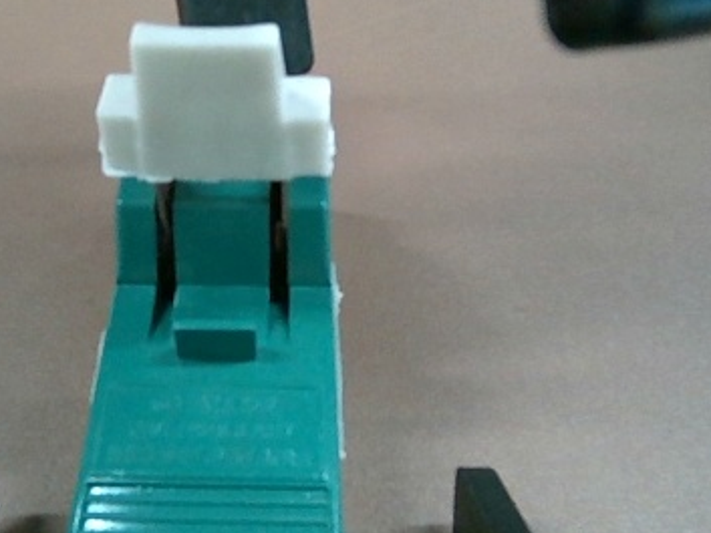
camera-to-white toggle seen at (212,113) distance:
5.0 in
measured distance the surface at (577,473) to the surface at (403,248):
2.7 in
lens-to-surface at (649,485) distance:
6.4 in
